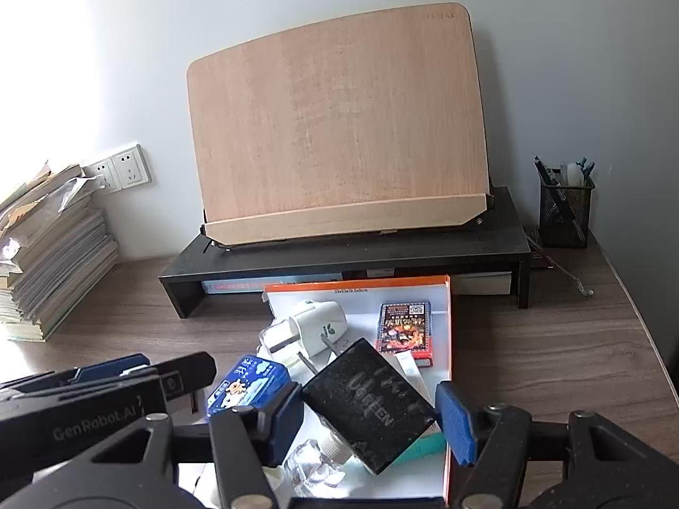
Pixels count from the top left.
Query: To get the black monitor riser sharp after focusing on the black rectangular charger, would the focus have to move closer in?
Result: no
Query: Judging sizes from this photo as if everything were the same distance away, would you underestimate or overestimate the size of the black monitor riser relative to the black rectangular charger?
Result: underestimate
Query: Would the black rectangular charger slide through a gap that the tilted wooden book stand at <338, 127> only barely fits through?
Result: yes
